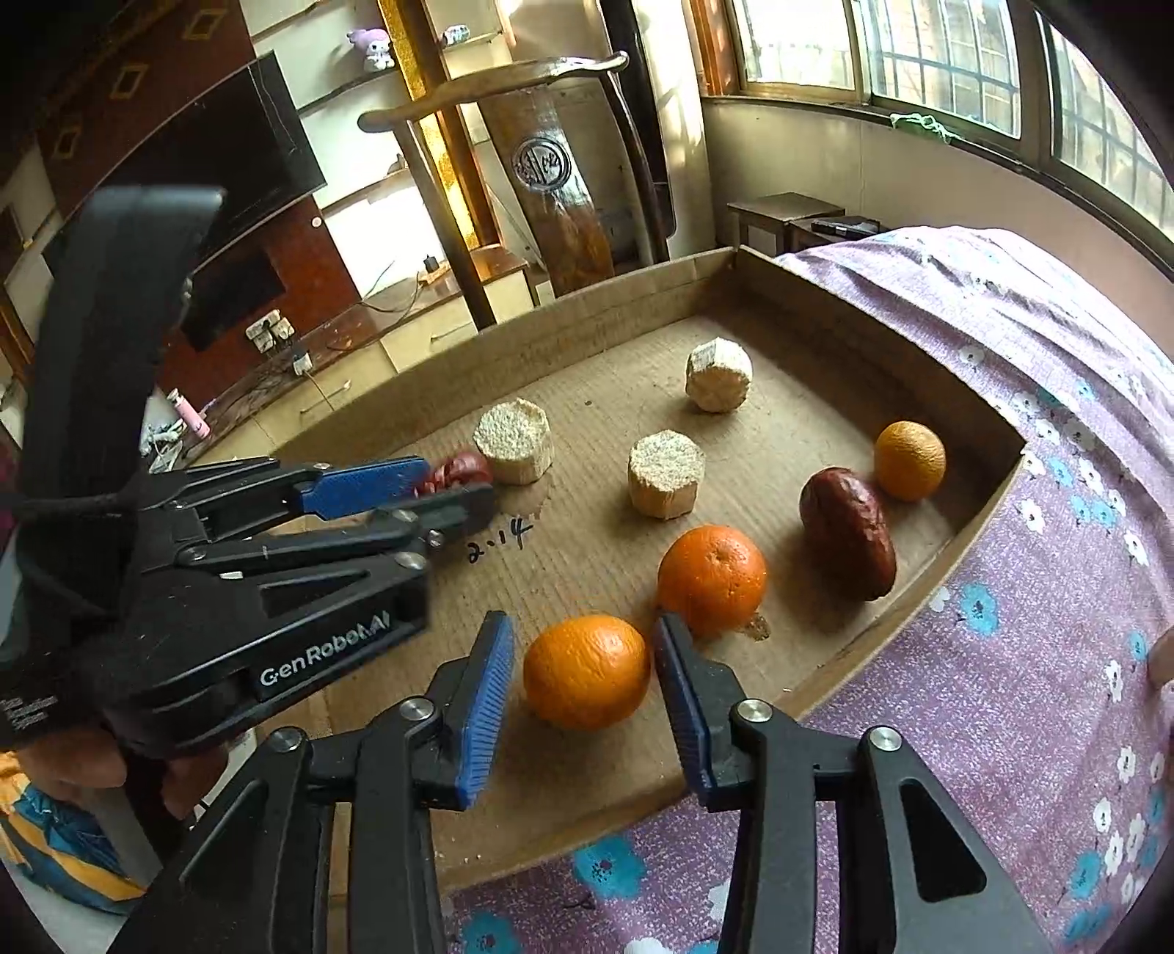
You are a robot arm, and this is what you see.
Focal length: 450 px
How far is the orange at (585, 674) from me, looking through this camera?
Around 10.0cm.
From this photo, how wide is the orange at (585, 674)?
Around 3.1cm.
